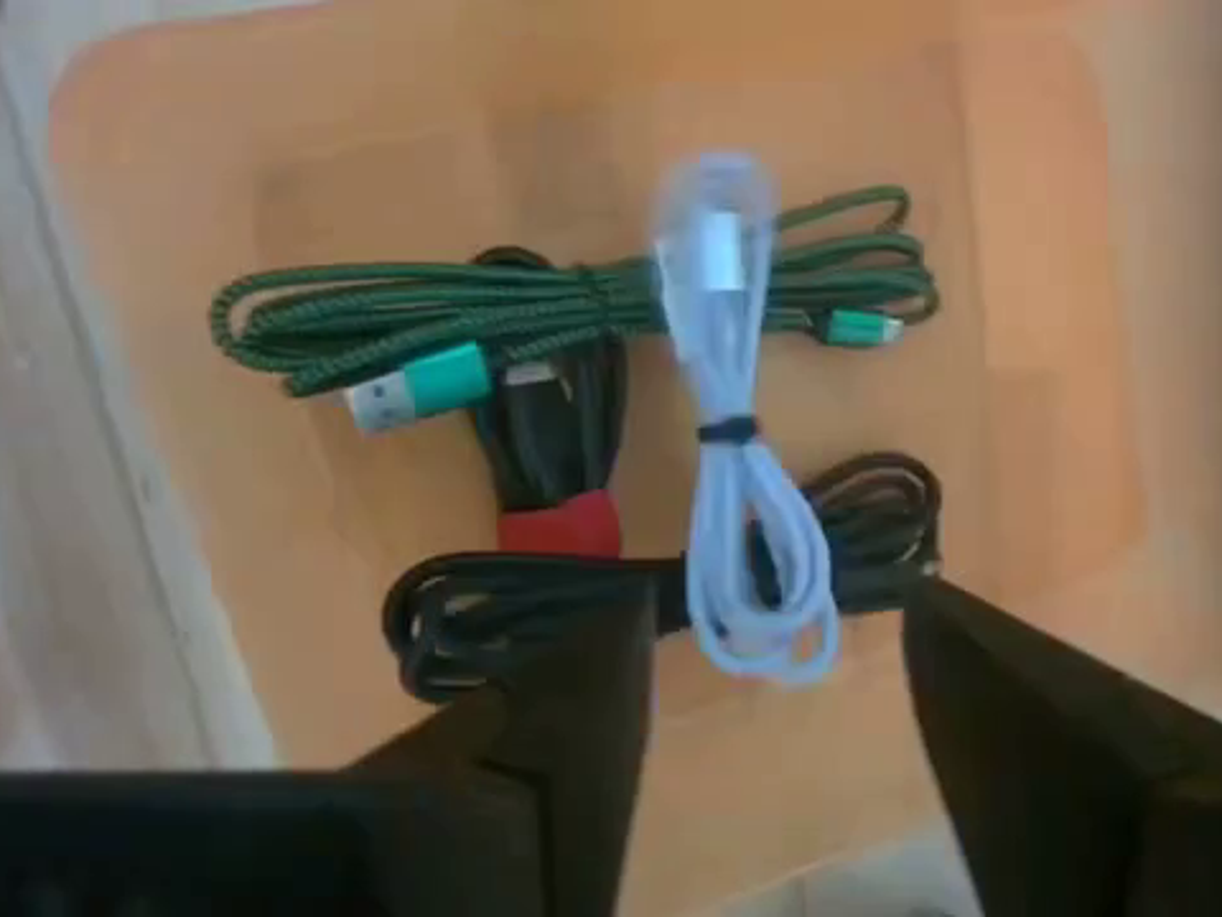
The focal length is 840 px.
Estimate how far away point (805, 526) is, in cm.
18.5
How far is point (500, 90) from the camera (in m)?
0.20
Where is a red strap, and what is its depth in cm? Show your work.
Pixel: (579, 526)
Endpoints: (500, 523), (617, 523)
Apparent size = 617 - 500 = 117 px
True size ≈ 2.8 cm
Distance from the camera = focal length * true size / apparent size = 840 * 2.8 / 117 = 20.1 cm
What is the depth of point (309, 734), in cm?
21.7
